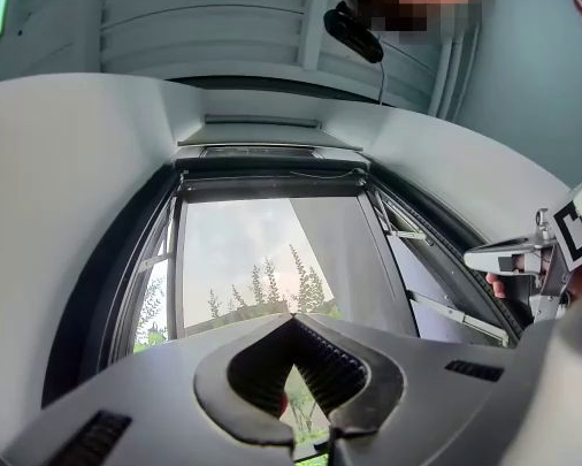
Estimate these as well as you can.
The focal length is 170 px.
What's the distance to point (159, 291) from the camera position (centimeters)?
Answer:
Estimated at 35.1cm.
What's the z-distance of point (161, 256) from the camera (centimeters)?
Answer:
Point (161, 256) sits about 37.0cm away.
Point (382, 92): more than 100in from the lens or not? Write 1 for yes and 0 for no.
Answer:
0
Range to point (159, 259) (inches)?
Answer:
Somewhere near 14.0in.
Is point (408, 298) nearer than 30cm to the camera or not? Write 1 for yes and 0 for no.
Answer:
0
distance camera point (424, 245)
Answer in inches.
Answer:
17.0in from the camera.
